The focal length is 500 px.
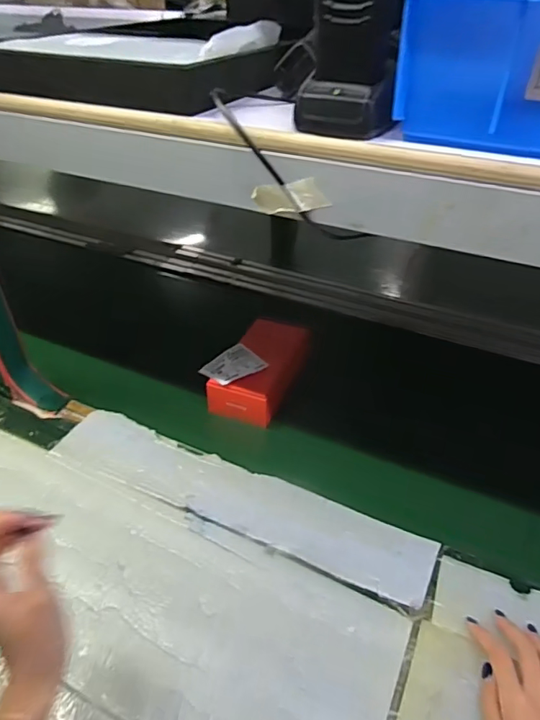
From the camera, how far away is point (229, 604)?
1.672 feet

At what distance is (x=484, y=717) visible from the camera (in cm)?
42.7

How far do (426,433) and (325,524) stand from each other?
370mm

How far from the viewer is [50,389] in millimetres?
741

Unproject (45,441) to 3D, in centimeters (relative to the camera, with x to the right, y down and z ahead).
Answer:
(-30.5, 11.0, 67.9)

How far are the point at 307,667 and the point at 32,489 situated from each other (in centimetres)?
37.8

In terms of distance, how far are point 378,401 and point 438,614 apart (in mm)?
456

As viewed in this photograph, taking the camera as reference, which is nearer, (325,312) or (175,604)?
(175,604)

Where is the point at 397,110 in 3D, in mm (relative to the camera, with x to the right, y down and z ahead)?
(88, -173, 347)

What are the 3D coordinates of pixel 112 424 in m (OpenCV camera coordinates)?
(-0.217, 0.089, 0.693)

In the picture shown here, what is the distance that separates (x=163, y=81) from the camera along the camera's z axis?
0.639 meters

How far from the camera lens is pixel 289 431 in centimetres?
70.1

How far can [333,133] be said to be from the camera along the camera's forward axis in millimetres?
367

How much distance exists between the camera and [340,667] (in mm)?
468

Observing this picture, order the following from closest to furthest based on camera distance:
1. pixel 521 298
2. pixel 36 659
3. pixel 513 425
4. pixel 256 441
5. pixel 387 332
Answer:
1. pixel 36 659
2. pixel 256 441
3. pixel 513 425
4. pixel 387 332
5. pixel 521 298

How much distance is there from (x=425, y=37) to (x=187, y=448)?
0.517 m

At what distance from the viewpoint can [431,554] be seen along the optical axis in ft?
1.806

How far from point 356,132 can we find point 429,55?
0.063m

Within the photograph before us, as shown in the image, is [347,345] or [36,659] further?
[347,345]

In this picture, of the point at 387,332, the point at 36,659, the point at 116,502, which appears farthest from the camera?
the point at 387,332

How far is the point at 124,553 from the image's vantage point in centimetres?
55.3

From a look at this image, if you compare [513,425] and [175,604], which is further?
[513,425]

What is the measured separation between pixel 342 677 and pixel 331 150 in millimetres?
458
